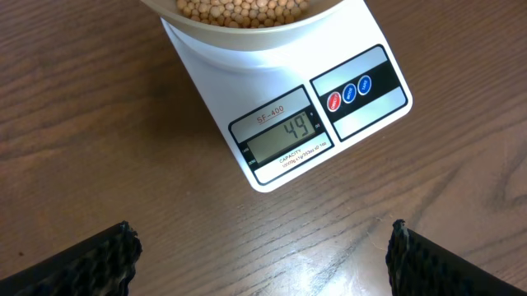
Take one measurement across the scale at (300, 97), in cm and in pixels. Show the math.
Real size ≈ 15.3 cm
Opposite edges: (209, 109), (374, 20)
Apparent size = √((374 - 209)² + (109 - 20)²) = 187 px
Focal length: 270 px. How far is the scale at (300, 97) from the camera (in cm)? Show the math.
Distance from the camera = focal length × real size / apparent size = 270 × 15.3 / 187 = 22.1 cm
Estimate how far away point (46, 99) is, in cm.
20.9
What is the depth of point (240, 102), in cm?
21.0
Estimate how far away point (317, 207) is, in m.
0.221
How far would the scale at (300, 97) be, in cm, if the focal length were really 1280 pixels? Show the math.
Distance from the camera = focal length × real size / apparent size = 1280 × 15.3 / 187 = 104.7 cm
